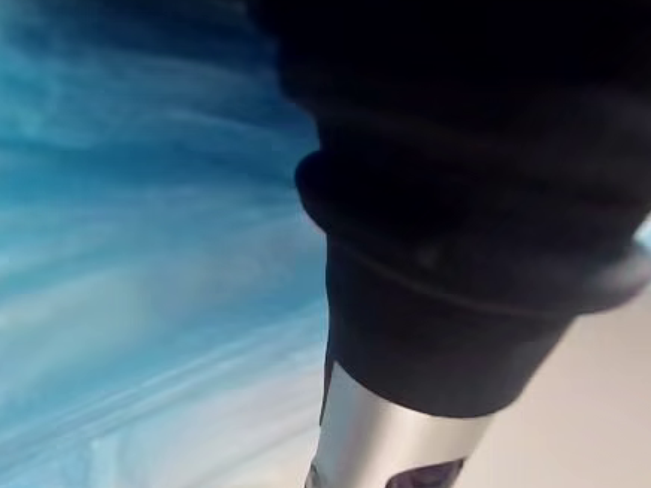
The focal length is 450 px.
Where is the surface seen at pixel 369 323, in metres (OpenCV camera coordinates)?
(0.009, 0.016, 0.090)

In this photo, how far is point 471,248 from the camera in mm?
74

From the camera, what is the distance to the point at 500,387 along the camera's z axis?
10.3 centimetres

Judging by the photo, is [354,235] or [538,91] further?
[354,235]

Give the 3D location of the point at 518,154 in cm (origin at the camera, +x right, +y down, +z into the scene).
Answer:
(2.7, -1.2, 6.6)

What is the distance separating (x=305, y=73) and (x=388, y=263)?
1.39 inches

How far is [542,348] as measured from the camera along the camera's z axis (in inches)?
5.11

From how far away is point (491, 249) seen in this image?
0.07m

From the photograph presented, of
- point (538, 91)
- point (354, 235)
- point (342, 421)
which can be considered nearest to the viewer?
point (538, 91)

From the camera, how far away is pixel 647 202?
0.237ft

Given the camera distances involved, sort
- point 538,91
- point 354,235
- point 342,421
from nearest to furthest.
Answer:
1. point 538,91
2. point 354,235
3. point 342,421

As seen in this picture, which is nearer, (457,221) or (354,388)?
(457,221)

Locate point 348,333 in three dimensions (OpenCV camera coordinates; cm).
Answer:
(0.5, 1.9, 9.5)

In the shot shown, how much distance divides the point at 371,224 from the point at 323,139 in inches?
0.74

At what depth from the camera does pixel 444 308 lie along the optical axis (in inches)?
3.17

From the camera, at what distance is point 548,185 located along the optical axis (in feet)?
0.22

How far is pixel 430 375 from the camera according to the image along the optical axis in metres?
0.09

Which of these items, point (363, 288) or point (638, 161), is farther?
point (363, 288)

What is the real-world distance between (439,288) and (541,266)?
1.6 centimetres

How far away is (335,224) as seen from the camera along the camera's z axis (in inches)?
3.36

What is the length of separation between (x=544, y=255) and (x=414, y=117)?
3.0cm
